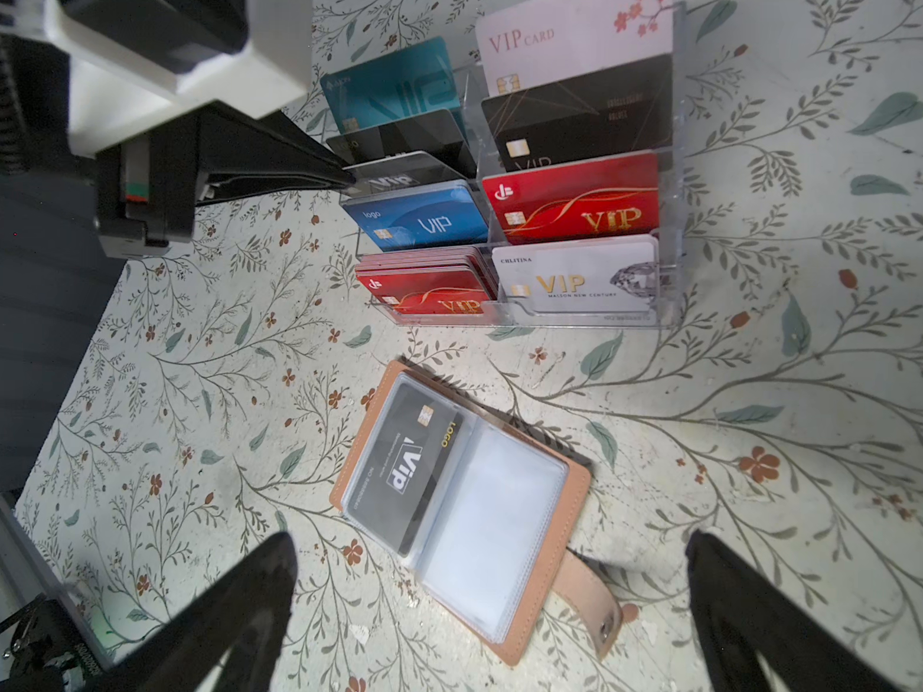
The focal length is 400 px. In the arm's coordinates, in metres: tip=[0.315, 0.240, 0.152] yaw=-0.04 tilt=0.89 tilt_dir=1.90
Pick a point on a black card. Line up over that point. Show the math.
Black card: pixel (403, 167)
Where the gripper would land: (594, 512)
Offset right in the image ≈ -0.073 m
Offset up in the image ≈ 0.167 m
Image right, in the arm's axes = (cos(yaw), sin(yaw)) = (cos(-0.04), sin(-0.04)) = (0.999, -0.040)
Image up, in the arm's axes = (-sin(yaw), cos(yaw)) = (0.040, 0.999)
Move = offset right × image right + offset up × image up = -0.073 × (0.999, -0.040) + 0.167 × (0.040, 0.999) = (-0.066, 0.170) m
Goal = tip + move = (0.315, 0.240) + (-0.066, 0.170) = (0.249, 0.410) m
Distance to move = √((-0.066)² + 0.170²) = 0.182 m
Lined up already (within 0.02 m)? 0.182 ≥ 0.02, so no
